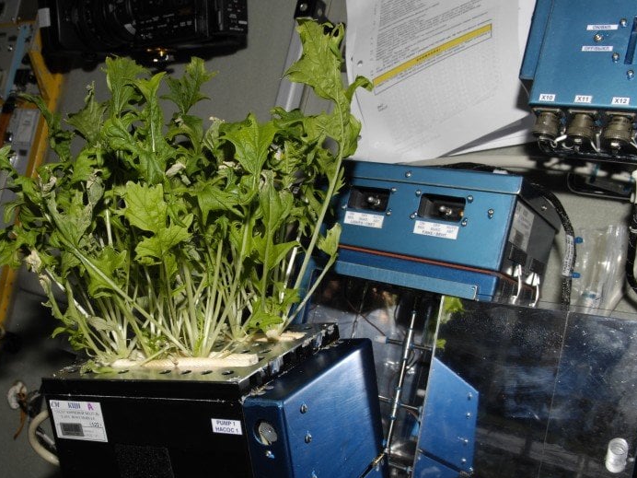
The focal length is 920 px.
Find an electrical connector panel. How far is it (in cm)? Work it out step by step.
Location: (445, 230)
Edges: (340, 215), (551, 247)
Size in pixels = sqrt((551 - 340)^2 + (247 - 215)^2) = 213 px
Real size: about 18.7 cm
Distance = focal length * real size / size in pixels = 920 * 18.7 / 213 = 80.8 cm
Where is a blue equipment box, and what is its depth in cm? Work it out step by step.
Location: (228, 470)
Edges: (62, 470), (384, 464)
Size in pixels = sqrt((384 - 62)^2 + (470 - 464)^2) = 322 px
Real size: about 26.1 cm
Distance = focal length * real size / size in pixels = 920 * 26.1 / 322 = 74.6 cm
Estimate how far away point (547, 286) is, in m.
0.89
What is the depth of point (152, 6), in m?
1.09
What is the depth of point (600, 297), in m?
0.84
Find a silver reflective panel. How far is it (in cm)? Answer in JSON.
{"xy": [532, 437], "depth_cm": 74.9}
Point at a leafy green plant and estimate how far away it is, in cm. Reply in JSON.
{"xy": [179, 210], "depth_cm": 72.9}
